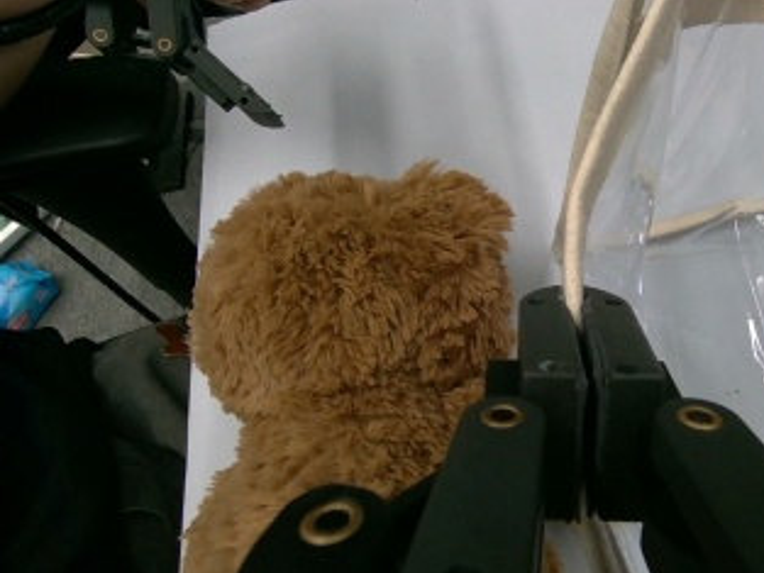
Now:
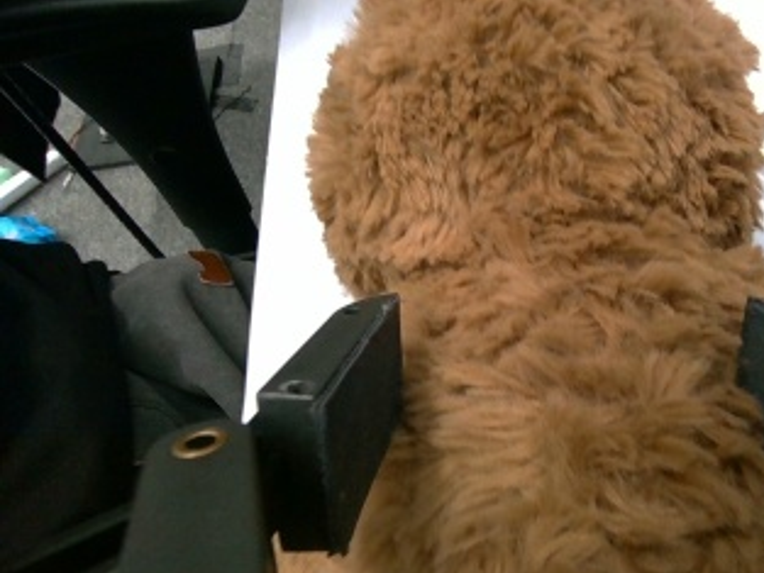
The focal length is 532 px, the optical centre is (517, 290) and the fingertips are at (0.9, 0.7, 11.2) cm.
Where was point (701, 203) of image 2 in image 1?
[432, 363]
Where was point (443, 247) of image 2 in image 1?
[268, 406]
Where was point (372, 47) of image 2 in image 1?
[215, 282]
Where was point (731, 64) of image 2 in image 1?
[462, 255]
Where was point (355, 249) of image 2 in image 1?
[224, 398]
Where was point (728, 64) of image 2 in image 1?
[454, 258]
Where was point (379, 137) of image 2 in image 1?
[224, 338]
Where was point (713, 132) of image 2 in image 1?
[444, 312]
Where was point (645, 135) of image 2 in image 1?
[381, 335]
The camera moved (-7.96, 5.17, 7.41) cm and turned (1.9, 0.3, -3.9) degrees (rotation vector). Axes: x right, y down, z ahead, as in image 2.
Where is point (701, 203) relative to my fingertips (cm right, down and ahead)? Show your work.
In image 1: (432, 363)
Lens distortion: small
Without the rotation = (432, 363) rotated by (-1.9, -0.3, 3.9) degrees = (423, 375)
Disparity in x = 423 − 701 = -278 px
Pixels from centre = 423 − 517 = -94 px
Depth = (focal length × move right − pixels from centre × move ahead) ÷ disparity = (532 × (-7.96) − (-94) × 7.41) ÷ (-278) = (-4234.72 − (-696.54)) ÷ (-278) = -3538.18 ÷ (-278) = 12.7 cm
Right of the camera = (x − centre x) × depth ÷ focal length = (701 − 517) × 12.7 ÷ 532 = 4.4 cm
Down from the camera = (y − centre y) × depth ÷ focal length = (203 − 290) × 12.7 ÷ 532 = -2.1 cm
From the fingertips = (right, down, depth) − fingertips = (4.4, -2.1, 12.7) − (0.9, 0.7, 11.2) = (3.5, -2.8, 1.5) cm
Is that point where the fingertips would close? no
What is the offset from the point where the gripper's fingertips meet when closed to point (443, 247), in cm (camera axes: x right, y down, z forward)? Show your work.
In image 1: (268, 406)
Lens distortion: small
Without the rotation = (268, 406) rotated by (-1.9, -0.3, 3.9) degrees = (255, 407)
Disparity in x = 255 − 443 = -188 px
Pixels from centre = 255 − 517 = -262 px
Depth = (focal length × move right − pixels from centre × move ahead) ÷ disparity = (532 × (-7.96) − (-262) × 7.41) ÷ (-188) = (-4234.72 − (-1941.42)) ÷ (-188) = -2293.3 ÷ (-188) = 12.2 cm
Right of the camera = (x − centre x) × depth ÷ focal length = (443 − 517) × 12.2 ÷ 532 = -1.7 cm
Down from the camera = (y − centre y) × depth ÷ focal length = (247 − 290) × 12.2 ÷ 532 = -1.0 cm
From the fingertips = (right, down, depth) − fingertips = (-1.7, -1.0, 12.2) − (0.9, 0.7, 11.2) = (-2.6, -1.7, 1.0) cm
Is that point where the fingertips would close? maybe
